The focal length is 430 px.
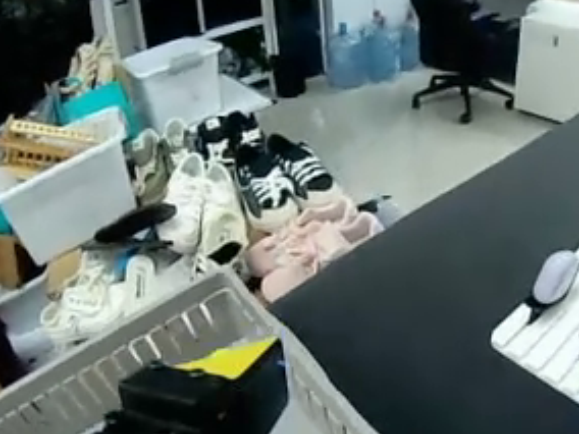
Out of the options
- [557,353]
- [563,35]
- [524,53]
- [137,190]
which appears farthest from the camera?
[524,53]

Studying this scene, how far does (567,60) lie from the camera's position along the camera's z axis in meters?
1.858

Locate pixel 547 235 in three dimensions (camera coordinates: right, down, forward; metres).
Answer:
(0.293, 0.025, 0.431)

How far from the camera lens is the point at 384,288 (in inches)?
17.00

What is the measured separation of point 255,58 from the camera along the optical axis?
3.175 m

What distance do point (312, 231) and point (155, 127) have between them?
0.819 m

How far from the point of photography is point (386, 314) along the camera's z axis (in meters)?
0.403

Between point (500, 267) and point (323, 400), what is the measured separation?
0.254 meters

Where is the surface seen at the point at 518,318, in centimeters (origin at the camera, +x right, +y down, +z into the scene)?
(20.4, 9.8, 34.7)

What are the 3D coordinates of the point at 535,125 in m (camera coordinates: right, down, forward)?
(1.412, -0.542, 2.174)

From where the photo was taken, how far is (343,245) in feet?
2.430

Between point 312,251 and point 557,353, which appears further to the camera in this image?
point 312,251

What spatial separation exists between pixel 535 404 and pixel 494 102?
264.2 centimetres

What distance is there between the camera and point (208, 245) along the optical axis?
0.755m

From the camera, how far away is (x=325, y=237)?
764mm

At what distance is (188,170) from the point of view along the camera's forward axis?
1038mm

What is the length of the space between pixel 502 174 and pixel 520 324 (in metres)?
0.281

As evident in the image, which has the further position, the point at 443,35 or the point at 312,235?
the point at 443,35

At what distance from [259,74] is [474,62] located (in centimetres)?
163.1

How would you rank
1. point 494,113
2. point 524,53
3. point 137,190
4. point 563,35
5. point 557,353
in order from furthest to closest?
point 494,113 > point 524,53 > point 563,35 > point 137,190 > point 557,353

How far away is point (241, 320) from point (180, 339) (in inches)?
2.46

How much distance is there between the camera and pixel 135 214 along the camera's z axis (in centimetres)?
85.9

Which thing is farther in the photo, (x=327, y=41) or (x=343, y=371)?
(x=327, y=41)
